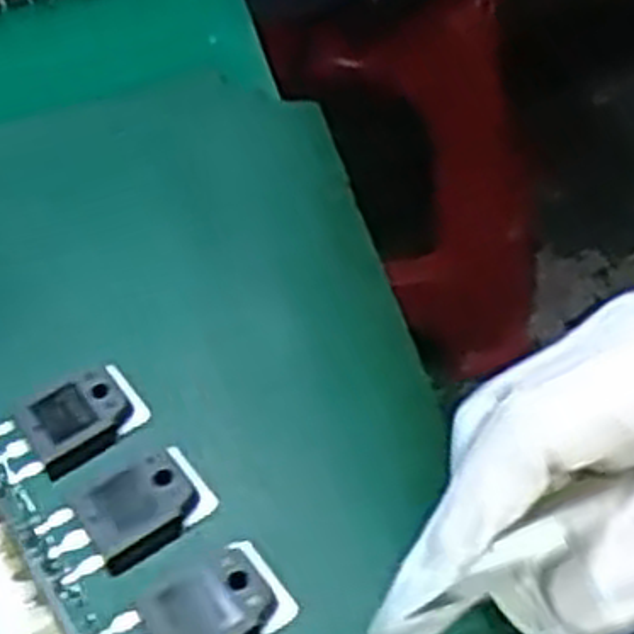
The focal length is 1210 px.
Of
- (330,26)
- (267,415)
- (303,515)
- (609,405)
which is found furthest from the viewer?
(330,26)

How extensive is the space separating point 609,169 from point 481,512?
1.476 metres

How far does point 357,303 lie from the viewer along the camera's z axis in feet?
1.281

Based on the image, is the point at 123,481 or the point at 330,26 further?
the point at 330,26

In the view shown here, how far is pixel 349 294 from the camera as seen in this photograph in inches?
15.48

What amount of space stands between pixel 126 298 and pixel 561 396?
0.171m

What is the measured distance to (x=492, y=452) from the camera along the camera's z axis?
0.906 feet

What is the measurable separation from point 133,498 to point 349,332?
0.649 feet

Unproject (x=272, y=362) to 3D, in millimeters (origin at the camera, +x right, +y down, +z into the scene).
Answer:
(-14, 14, 376)

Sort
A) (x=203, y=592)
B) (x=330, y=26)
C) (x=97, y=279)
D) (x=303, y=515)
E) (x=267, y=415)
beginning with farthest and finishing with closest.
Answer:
1. (x=330, y=26)
2. (x=97, y=279)
3. (x=267, y=415)
4. (x=303, y=515)
5. (x=203, y=592)

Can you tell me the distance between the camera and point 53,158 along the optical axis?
0.457m

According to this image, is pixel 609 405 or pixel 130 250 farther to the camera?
pixel 130 250

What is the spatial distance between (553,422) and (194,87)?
257mm

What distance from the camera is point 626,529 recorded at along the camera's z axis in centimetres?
27.5

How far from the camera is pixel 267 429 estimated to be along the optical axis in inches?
13.96

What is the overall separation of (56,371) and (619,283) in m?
1.096

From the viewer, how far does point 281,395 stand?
36.4 centimetres

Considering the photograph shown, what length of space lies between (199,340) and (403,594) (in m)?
0.130

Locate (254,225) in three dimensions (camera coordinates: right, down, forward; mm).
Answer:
(-22, -32, 420)

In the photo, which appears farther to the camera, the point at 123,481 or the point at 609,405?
the point at 609,405

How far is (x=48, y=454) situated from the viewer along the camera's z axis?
0.653 feet

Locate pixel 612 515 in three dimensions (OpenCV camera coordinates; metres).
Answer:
(0.065, 0.043, 0.277)

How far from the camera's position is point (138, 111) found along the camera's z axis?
0.473 m
